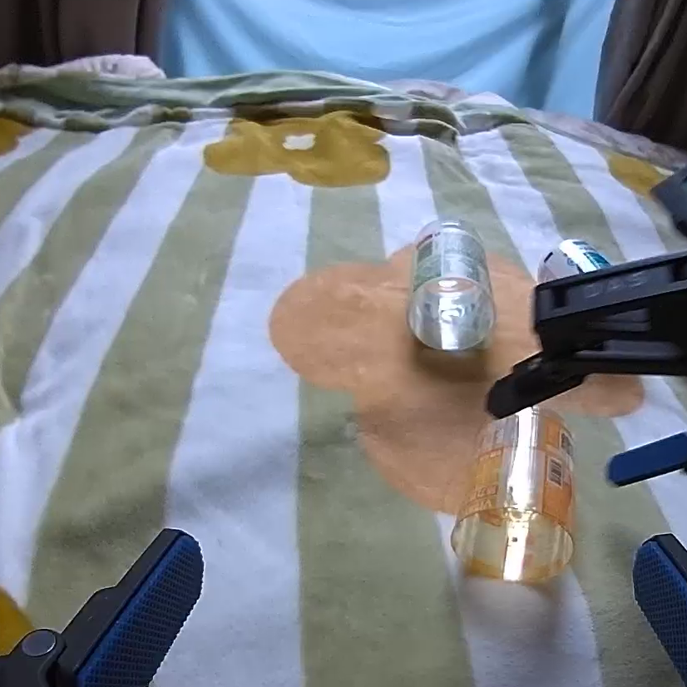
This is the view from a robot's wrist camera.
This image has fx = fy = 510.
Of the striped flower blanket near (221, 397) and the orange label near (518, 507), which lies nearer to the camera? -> orange label
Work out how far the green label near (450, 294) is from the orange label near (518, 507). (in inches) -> 8
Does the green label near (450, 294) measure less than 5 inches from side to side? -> Yes.
